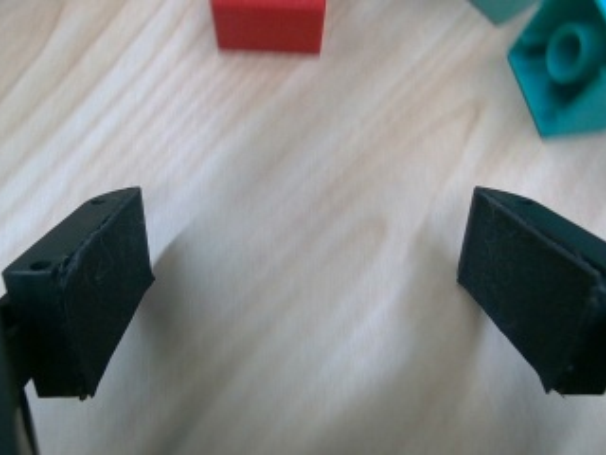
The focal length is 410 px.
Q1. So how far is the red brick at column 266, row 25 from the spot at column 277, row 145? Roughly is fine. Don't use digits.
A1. three centimetres

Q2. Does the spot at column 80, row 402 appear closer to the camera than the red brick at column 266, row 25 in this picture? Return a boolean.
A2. true

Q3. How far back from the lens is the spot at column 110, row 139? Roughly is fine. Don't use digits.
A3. eleven centimetres

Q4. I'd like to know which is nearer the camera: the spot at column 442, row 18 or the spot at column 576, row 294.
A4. the spot at column 576, row 294

